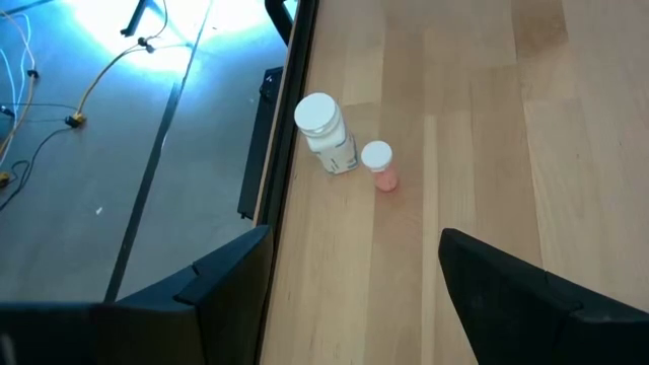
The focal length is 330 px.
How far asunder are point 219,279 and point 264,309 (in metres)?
0.275

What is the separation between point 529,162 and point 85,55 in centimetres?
298.4

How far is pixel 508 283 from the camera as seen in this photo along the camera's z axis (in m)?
0.070

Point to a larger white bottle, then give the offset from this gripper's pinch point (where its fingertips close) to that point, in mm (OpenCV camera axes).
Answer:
(325, 132), offset (-12, -66, 181)

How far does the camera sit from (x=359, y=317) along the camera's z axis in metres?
0.293

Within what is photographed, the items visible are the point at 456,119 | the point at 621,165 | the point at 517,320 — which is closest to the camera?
the point at 517,320

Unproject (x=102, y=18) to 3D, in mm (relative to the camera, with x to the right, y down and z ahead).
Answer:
(-1722, -1283, 2488)

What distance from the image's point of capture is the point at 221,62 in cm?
183.3

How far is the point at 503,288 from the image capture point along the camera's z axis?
0.072 meters

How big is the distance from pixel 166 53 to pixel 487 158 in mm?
2243

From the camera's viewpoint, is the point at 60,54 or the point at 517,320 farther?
the point at 60,54

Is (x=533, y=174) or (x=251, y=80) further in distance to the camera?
(x=251, y=80)

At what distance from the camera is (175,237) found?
1.450m

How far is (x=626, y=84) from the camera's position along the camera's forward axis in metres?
0.295

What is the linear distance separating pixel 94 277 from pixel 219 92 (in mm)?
1080

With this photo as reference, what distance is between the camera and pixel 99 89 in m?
2.140

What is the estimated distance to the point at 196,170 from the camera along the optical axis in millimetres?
1567

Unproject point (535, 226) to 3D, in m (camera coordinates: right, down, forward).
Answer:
(0.176, 0.034, 0.275)

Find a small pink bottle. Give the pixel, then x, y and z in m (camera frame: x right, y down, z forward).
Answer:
[378,165], at (0.043, -0.017, 0.277)
